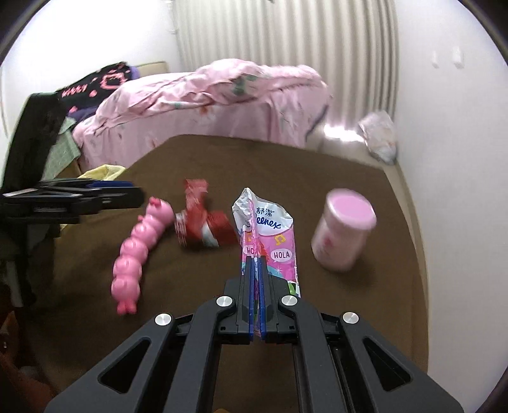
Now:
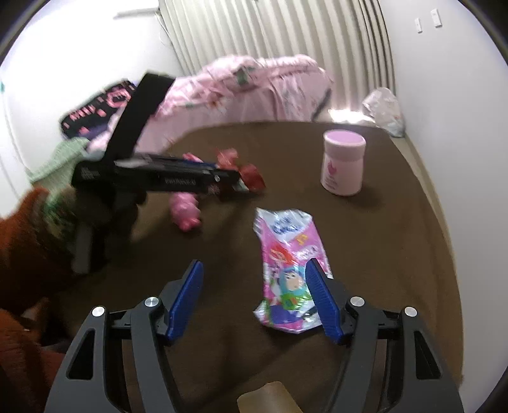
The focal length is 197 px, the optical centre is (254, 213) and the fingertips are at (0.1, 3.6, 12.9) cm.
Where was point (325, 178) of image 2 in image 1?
[318, 246]
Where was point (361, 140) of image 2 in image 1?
[368, 214]
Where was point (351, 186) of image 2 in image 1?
[345, 262]
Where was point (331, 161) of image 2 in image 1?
[330, 233]
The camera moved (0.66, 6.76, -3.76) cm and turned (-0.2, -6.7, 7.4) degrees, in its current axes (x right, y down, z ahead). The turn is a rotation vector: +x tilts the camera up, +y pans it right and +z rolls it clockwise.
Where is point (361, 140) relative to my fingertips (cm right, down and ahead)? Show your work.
In image 1: (368, 214)
Lens distortion: too large to triangulate
Depth ≈ 18.5 cm
Right of the camera ≈ 11.9 cm
Down from the camera ≈ -8.0 cm
Offset = (right, down, depth) - fingertips = (11.9, -8.0, 18.5) - (0.1, 3.6, 12.9) = (11.8, -11.6, 5.6) cm
If I closed now, would that point be between the fingertips? no
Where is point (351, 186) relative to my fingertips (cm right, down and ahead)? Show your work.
In image 1: (345, 262)
Lens distortion: too large to triangulate
Depth ≈ 21.1 cm
Right of the camera ≈ 11.5 cm
Down from the camera ≈ -3.2 cm
Offset = (right, down, depth) - fingertips = (11.5, -3.2, 21.1) - (0.1, 3.6, 12.9) = (11.4, -6.8, 8.2) cm
If I closed now, would that point be between the fingertips? no
